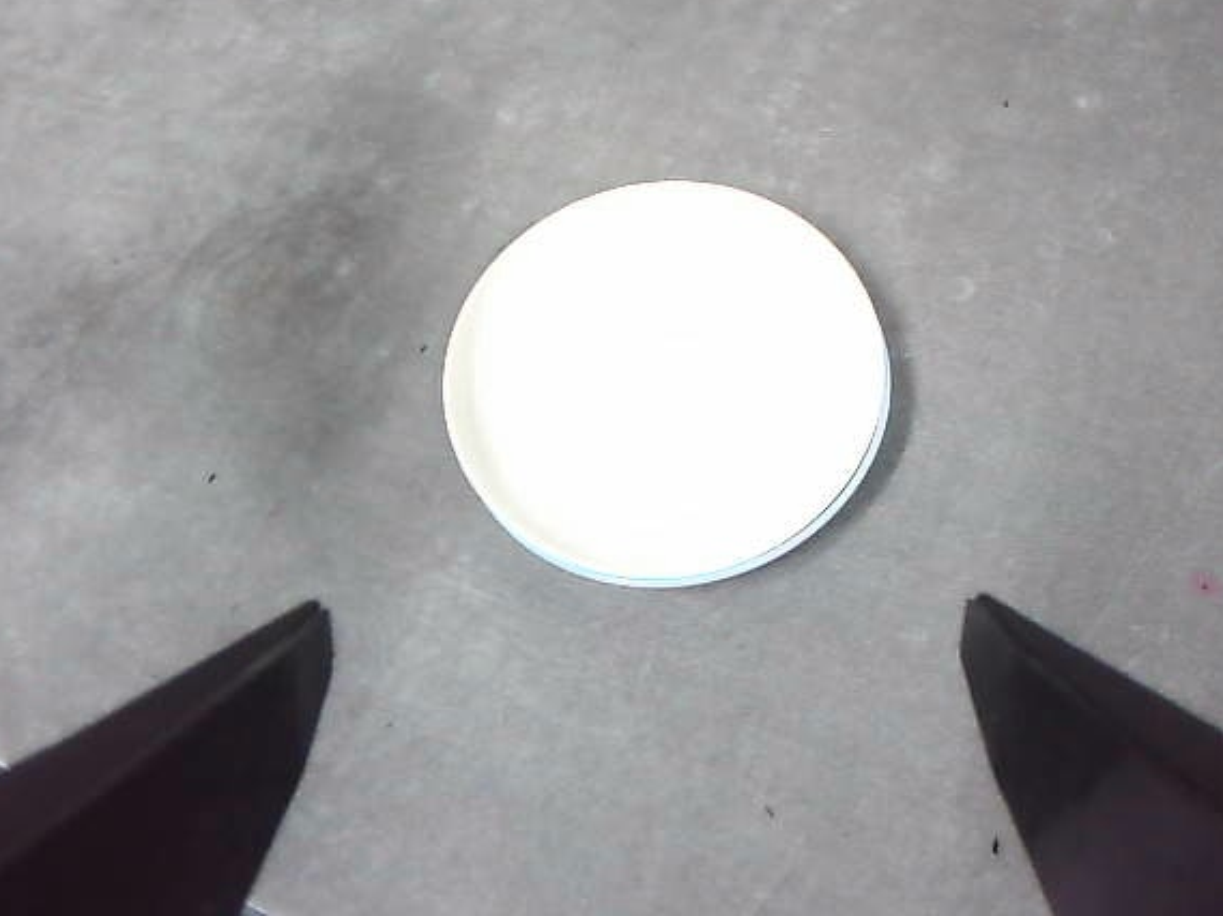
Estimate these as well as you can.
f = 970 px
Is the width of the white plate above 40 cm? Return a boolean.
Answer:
False
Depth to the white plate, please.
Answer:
Approximately 47.2 cm.
